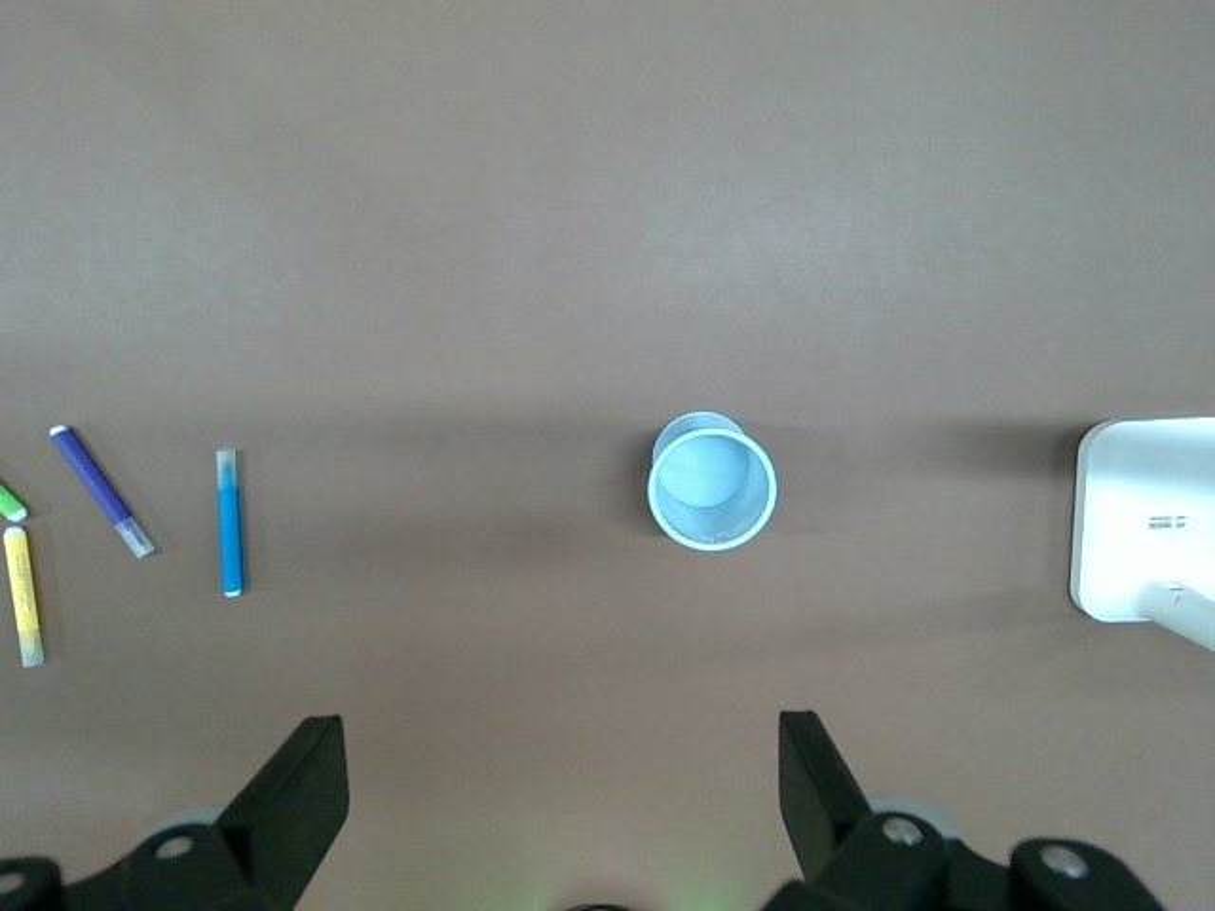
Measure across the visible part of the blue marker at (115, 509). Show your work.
Actual span ≈ 13.1 cm
Edge pixels: (57, 427), (147, 554)
Span in pixels = √((147 − 57)² + (554 − 427)²) = 156 px
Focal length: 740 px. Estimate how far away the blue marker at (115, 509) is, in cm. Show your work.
Distance from the camera = focal length × actual span / span in pixels = 740 × 13.1 / 156 = 62.1 cm
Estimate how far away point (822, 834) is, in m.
0.116
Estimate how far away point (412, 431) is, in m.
0.619
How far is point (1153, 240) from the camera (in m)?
0.556
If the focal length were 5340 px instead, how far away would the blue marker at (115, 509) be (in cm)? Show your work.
Distance from the camera = focal length × actual span / span in pixels = 5340 × 13.1 / 156 = 448.4 cm
